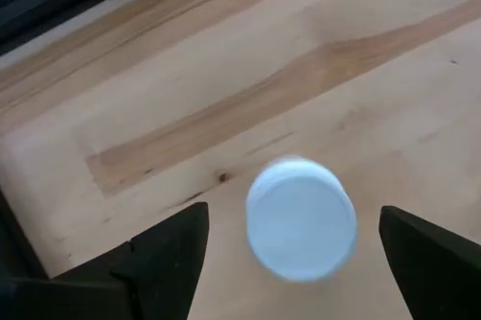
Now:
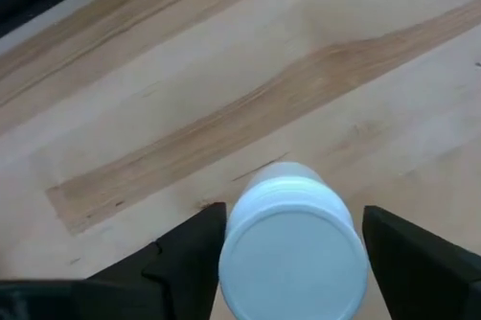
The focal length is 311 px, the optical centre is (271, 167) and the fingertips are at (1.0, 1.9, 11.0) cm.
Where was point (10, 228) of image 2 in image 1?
[51, 192]
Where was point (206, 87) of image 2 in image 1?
[226, 74]
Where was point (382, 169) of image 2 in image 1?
[372, 148]
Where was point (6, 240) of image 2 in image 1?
[47, 202]
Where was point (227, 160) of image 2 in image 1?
[243, 136]
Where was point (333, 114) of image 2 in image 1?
[333, 100]
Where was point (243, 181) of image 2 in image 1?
[257, 154]
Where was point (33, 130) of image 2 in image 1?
[77, 106]
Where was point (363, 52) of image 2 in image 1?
[359, 48]
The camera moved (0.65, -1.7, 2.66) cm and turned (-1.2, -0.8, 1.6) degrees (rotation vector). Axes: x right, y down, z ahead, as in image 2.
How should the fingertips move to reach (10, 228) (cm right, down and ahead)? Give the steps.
In image 1: (51, 192)
Lens distortion: small
Corrected for the turn = (51, 192) rotated by (1.2, 0.8, -1.6) degrees = (58, 191)
Disparity in x = 58 - 10 = 48 px
Pixels from centre = 58 - 271 = -213 px
Depth = (focal length * move right - pixels from centre * move ahead) / disparity = (311 * 0.65 - (-213) * 2.66) / 48 = (202.15 - (-566.58)) / 48 = 768.73 / 48 = 16.0 cm
Right of the camera: about -13.6 cm
Down from the camera: about 3.2 cm
Offset = (right, down, depth) - fingertips = (-13.6, 3.2, 16.0) - (1.0, 1.9, 11.0) = (-14.6, 1.3, 5.0) cm
Between the fingers? no
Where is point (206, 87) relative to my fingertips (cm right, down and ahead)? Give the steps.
In image 1: (226, 74)
Lens distortion: small
Corrected for the turn = (226, 74) rotated by (1.2, 0.8, -1.6) degrees = (227, 68)
Disparity in x = 227 - 206 = 21 px
Pixels from centre = 227 - 271 = -44 px
Depth = (focal length * move right - pixels from centre * move ahead) / disparity = (311 * 0.65 - (-44) * 2.66) / 21 = (202.15 - (-117.04)) / 21 = 319.19 / 21 = 15.2 cm
Right of the camera = (x - centre x) * depth / focal length = (206 - 271) * 15.2 / 311 = -3.2 cm
Down from the camera = (y - centre y) * depth / focal length = (87 - 167) * 15.2 / 311 = -3.9 cm
Offset = (right, down, depth) - fingertips = (-3.2, -3.9, 15.2) - (1.0, 1.9, 11.0) = (-4.2, -5.8, 4.2) cm
Between the fingers? no
